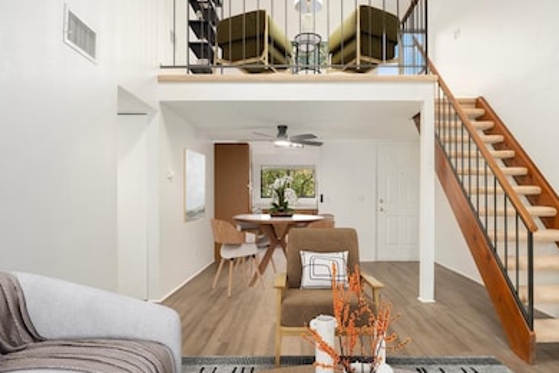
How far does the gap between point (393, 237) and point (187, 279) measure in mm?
3871

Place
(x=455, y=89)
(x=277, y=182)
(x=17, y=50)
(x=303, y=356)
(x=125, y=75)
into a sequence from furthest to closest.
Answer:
(x=455, y=89) > (x=277, y=182) > (x=125, y=75) > (x=303, y=356) > (x=17, y=50)

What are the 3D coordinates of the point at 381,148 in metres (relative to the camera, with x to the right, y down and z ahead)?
(1.95, -0.70, 7.31)

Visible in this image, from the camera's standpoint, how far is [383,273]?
5.88 metres

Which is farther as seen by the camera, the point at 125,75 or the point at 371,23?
the point at 371,23

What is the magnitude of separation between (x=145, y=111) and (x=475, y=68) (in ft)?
15.5

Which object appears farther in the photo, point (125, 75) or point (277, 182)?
point (277, 182)

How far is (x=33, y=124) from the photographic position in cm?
242

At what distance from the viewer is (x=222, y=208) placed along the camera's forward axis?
24.0 ft

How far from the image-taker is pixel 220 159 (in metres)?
7.39

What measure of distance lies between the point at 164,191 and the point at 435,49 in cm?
589

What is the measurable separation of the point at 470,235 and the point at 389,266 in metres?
3.00

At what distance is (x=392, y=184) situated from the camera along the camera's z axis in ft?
23.7

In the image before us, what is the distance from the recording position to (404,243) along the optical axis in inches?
280

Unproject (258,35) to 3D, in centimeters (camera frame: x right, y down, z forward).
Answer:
(-21, -166, 440)

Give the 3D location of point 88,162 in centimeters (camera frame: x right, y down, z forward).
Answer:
(-143, -17, 305)

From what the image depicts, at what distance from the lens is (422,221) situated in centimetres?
421

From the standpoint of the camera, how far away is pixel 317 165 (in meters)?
7.55

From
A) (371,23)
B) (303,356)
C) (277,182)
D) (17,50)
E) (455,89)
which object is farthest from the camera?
(455,89)

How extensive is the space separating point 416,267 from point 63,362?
5.70 m

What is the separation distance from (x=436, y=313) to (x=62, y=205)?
3.38m

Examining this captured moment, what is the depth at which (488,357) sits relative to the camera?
268cm
